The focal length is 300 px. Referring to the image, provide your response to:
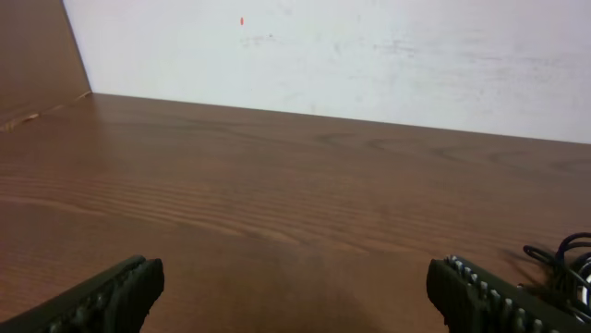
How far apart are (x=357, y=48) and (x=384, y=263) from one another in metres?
0.39

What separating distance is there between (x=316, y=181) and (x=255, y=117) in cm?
23.6

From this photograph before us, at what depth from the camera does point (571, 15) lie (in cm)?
47.2

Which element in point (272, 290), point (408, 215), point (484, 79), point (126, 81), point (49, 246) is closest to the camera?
point (272, 290)

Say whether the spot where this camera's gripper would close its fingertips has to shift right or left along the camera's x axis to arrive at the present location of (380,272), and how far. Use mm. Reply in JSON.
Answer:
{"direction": "right", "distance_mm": 83}

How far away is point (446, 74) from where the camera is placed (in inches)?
21.28

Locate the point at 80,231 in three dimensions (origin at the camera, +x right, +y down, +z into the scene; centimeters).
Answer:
(-23.2, 6.9, 31.8)

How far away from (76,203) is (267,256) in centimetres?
24.3

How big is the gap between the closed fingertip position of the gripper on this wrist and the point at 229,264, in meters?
0.22

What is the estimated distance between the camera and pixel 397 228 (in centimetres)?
34.8

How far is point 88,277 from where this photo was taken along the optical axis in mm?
272

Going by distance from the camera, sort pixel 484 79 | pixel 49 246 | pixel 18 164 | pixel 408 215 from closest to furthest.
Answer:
pixel 49 246 < pixel 408 215 < pixel 18 164 < pixel 484 79

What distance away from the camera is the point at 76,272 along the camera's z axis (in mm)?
275

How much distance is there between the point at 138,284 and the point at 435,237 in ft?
1.08

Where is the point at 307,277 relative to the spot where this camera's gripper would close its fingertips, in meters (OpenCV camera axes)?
(0.011, 0.071, 0.190)

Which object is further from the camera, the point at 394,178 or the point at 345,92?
the point at 345,92

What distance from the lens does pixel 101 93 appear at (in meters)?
0.65

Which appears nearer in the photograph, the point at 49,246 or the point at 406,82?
the point at 49,246

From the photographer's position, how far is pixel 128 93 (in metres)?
0.65

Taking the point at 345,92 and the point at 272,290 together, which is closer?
the point at 272,290

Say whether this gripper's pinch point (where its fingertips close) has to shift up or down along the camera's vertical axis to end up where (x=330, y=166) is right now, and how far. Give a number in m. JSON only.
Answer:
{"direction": "up", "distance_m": 0.034}

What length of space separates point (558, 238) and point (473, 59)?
323mm

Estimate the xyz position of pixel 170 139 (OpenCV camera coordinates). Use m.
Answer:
(-0.211, -0.046, 0.496)

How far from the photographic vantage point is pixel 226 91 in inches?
24.11

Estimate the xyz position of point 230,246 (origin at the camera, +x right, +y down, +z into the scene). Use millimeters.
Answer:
(-70, 82, 312)

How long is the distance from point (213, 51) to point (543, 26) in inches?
22.36

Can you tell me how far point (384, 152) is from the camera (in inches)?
19.56
